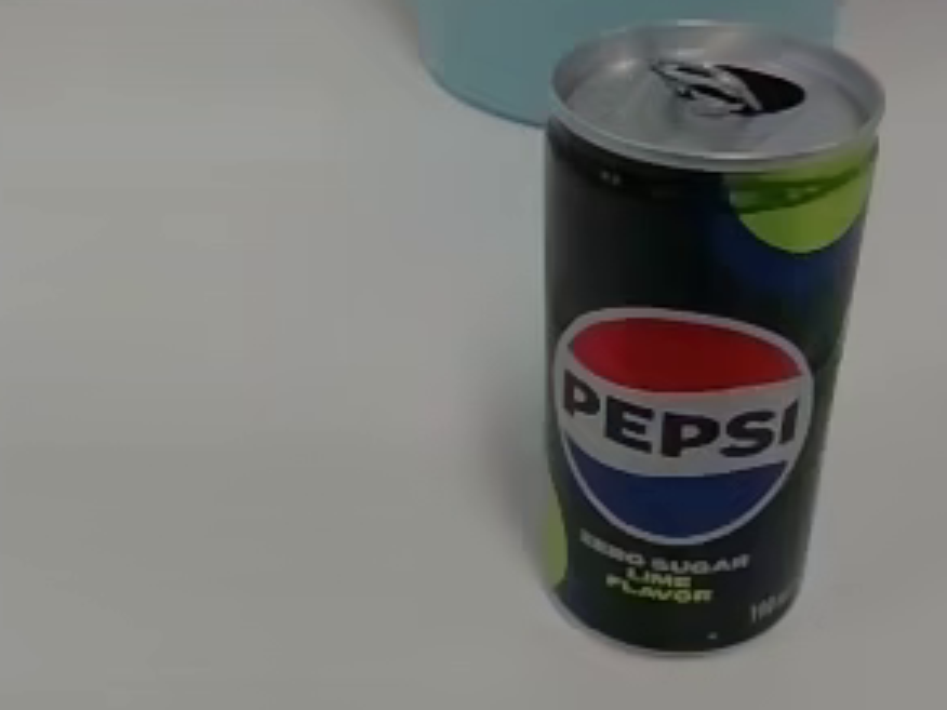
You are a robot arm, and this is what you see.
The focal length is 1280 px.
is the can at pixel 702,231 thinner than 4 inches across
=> yep
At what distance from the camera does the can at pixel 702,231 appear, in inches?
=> approx. 7 inches
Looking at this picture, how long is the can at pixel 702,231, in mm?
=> approx. 112 millimeters
